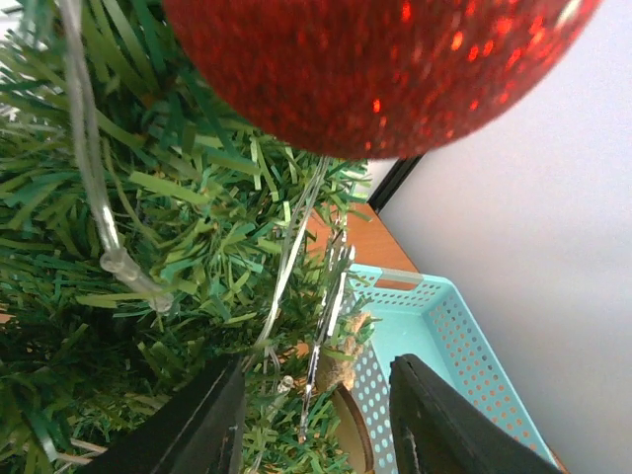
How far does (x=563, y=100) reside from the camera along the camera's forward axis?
626mm

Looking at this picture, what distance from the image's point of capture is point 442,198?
0.803 meters

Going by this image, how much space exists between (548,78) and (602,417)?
21.69 inches

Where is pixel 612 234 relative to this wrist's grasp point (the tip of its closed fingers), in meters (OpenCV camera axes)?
(0.454, -0.040, 0.485)

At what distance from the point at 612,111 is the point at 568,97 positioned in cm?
6.9

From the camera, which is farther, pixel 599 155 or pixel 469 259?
pixel 469 259

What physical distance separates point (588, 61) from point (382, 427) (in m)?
0.627

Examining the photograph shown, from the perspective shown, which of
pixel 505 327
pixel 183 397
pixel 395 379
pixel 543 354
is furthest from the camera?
pixel 505 327

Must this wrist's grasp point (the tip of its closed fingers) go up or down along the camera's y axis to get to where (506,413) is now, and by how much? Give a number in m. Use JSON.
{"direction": "down", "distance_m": 0.197}

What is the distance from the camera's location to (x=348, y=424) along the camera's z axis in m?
0.167

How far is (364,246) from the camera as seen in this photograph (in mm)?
744

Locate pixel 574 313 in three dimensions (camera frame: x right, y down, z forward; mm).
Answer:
(425, 123, 621)

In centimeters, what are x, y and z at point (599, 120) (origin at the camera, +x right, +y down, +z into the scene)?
(44.3, -18.1, 58.9)

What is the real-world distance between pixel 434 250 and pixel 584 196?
28.9cm

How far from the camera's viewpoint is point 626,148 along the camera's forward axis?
0.565m

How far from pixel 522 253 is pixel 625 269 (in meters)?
0.148

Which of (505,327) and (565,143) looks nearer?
(565,143)

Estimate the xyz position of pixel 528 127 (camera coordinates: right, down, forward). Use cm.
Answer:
(37.7, -19.3, 66.9)

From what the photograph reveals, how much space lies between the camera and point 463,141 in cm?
76.4

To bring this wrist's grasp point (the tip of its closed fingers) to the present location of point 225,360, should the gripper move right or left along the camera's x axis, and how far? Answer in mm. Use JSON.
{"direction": "left", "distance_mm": 21}

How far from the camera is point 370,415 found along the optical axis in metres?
0.444

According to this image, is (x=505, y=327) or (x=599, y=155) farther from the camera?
(x=505, y=327)

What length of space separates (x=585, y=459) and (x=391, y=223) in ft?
1.806

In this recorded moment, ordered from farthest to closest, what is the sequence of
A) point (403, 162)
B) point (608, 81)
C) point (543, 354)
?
point (403, 162)
point (543, 354)
point (608, 81)

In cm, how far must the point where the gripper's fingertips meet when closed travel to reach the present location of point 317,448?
8.9

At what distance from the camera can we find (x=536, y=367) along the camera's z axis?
0.665 metres

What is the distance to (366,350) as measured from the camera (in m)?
0.463
